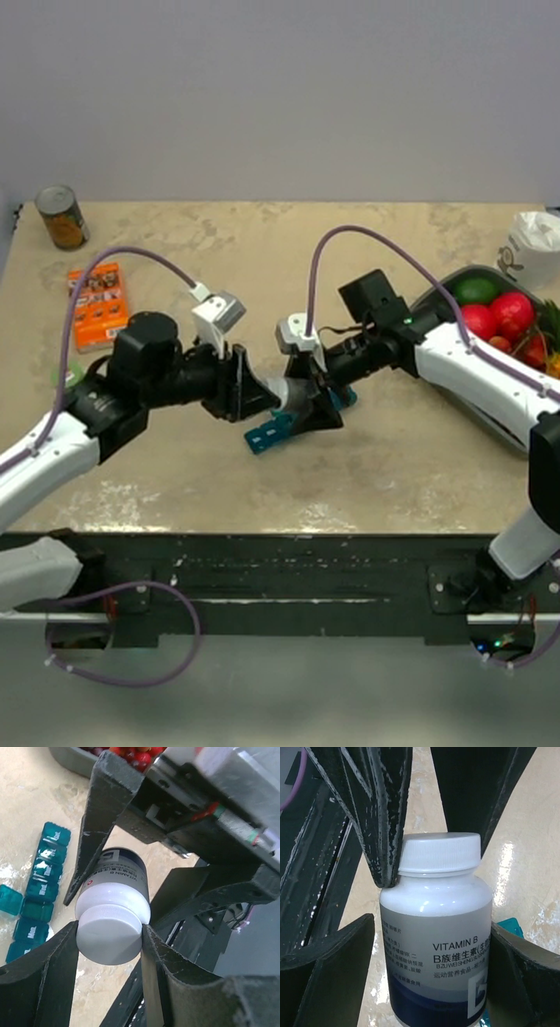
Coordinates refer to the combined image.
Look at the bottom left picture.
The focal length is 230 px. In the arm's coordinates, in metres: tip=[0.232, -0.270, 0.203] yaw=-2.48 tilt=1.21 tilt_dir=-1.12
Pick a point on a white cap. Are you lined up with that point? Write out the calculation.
White cap: pixel (108, 935)
Spot straight below the gripper: (109, 926)
Offset right in the image ≈ -0.008 m
Offset up in the image ≈ -0.007 m
Image right, in the arm's axes = (cos(yaw), sin(yaw)) = (cos(-2.48), sin(-2.48)) = (-0.789, -0.614)
Image up, in the arm's axes = (-sin(yaw), cos(yaw)) = (0.614, -0.789)
Move = offset right * image right + offset up * image up = -0.008 * (-0.789, -0.614) + (-0.007) * (0.614, -0.789) = (0.002, 0.010) m
New position = tip + move = (0.232, -0.270) + (0.002, 0.010) = (0.234, -0.260) m
Length of the move = sqrt(0.002^2 + 0.010^2) = 0.010 m
Lined up (within 0.02 m)? 0.010 < 0.02, so yes
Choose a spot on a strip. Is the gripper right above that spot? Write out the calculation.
Strip: pixel (41, 890)
Spot straight below the gripper: (109, 926)
Offset right in the image ≈ -0.017 m
Offset up in the image ≈ 0.069 m
Image right, in the arm's axes = (cos(yaw), sin(yaw)) = (cos(-2.48), sin(-2.48)) = (-0.789, -0.614)
Image up, in the arm's axes = (-sin(yaw), cos(yaw)) = (0.614, -0.789)
Move = offset right * image right + offset up * image up = -0.017 * (-0.789, -0.614) + 0.069 * (0.614, -0.789) = (0.056, -0.044) m
New position = tip + move = (0.232, -0.270) + (0.056, -0.044) = (0.288, -0.314) m
Length of the move = sqrt(0.056^2 + (-0.044)^2) = 0.071 m
Lined up (within 0.02 m)? 0.071 >= 0.02, so no
